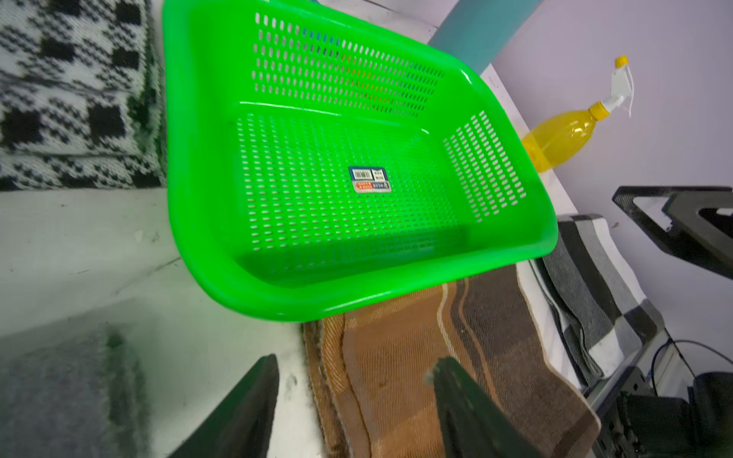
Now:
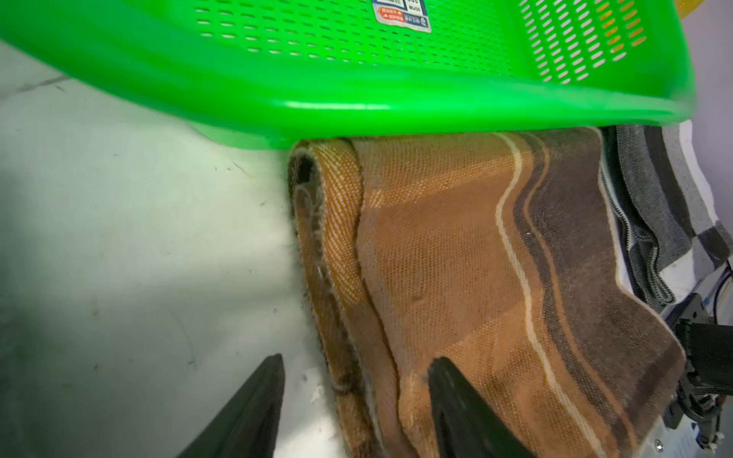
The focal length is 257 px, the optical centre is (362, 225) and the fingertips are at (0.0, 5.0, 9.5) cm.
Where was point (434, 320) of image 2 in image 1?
[395, 400]
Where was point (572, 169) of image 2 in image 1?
[490, 281]
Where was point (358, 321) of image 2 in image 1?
[344, 403]
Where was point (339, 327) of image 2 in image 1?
[331, 408]
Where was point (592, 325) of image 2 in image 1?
[522, 400]
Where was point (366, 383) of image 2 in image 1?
[349, 447]
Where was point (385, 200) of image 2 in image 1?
[358, 323]
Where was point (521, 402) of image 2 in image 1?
out of view
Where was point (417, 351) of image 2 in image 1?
[383, 424]
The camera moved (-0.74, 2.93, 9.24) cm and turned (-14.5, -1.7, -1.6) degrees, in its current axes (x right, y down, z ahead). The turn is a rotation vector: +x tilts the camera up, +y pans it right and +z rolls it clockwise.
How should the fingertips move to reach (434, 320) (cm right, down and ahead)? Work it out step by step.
Match in image 1: (395, 400)
Lens distortion: small
Without the rotation = (395, 400) rotated by (14.5, 1.7, 1.6) degrees = (395, 319)
Shift in x = 395 - 434 = -39 px
Pixels from centre = 395 - 362 = 33 px
Depth = (focal length · move right - pixels from centre · move ahead) / shift = (257 · (-0.74) - 33 · 9.24) / (-39) = (-190.18 - 304.92) / (-39) = -495.1 / (-39) = 12.7 cm
Right of the camera ≈ 3.6 cm
Down from the camera ≈ 4.4 cm
From the fingertips = (right, down, depth) - fingertips = (3.6, 4.4, 12.7) - (0.0, 5.0, 9.5) = (3.6, -0.6, 3.2) cm
Between the fingers? no
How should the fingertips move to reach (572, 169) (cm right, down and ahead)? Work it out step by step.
Match in image 1: (490, 281)
Lens distortion: small
Without the rotation = (490, 281) rotated by (14.5, 1.7, 1.6) degrees = (496, 219)
Shift in x = 496 - 572 = -76 px
Pixels from centre = 496 - 362 = 134 px
Depth = (focal length · move right - pixels from centre · move ahead) / shift = (257 · (-0.74) - 134 · 9.24) / (-76) = (-190.18 - 1238.16) / (-76) = -1428.34 / (-76) = 18.8 cm
Right of the camera ≈ 15.4 cm
Down from the camera ≈ -3.8 cm
From the fingertips = (right, down, depth) - fingertips = (15.4, -3.8, 18.8) - (0.0, 5.0, 9.5) = (15.4, -8.8, 9.3) cm
Between the fingers? no
